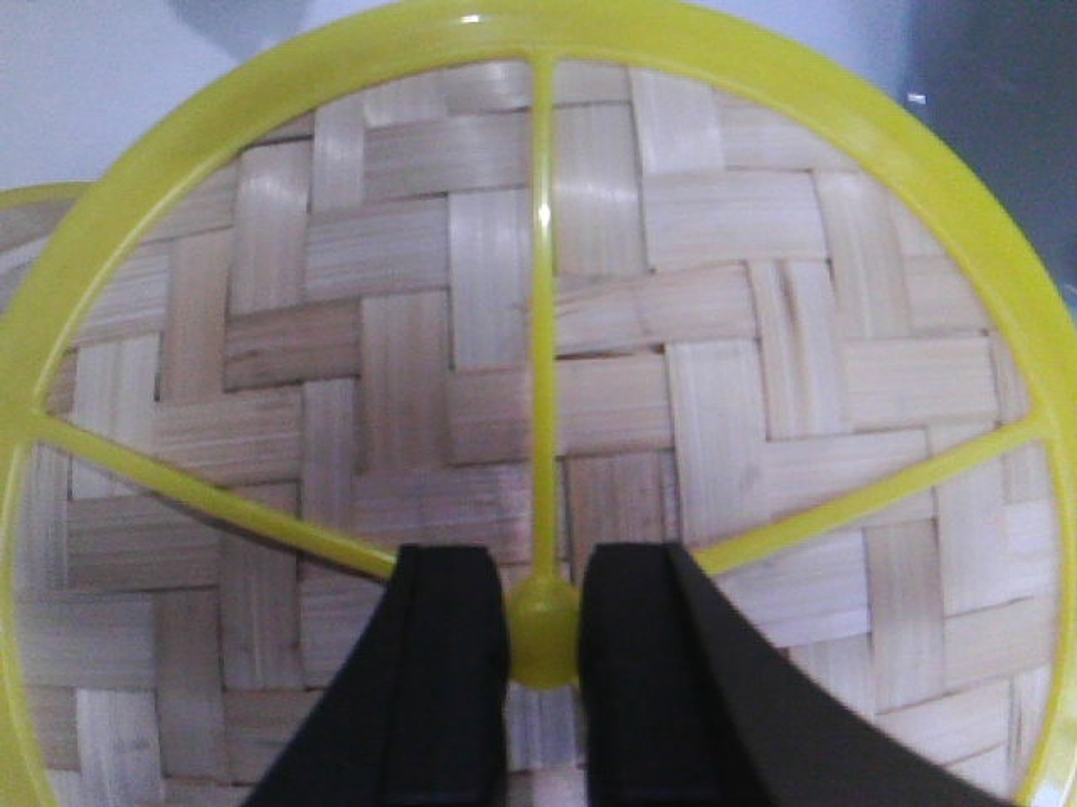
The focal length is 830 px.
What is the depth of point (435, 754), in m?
0.08
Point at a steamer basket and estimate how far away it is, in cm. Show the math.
Pixel: (779, 348)
Opposite edges: (37, 405), (1059, 401)
Size in the image = √((1059 − 37)² + (405 − 401)²) = 1022 px
Actual size ≈ 19.1 cm
Depth = focal length × actual size ÷ size in the image = 830 × 19.1 ÷ 1022 = 15.5 cm
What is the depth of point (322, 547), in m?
0.14
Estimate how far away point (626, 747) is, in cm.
8.2
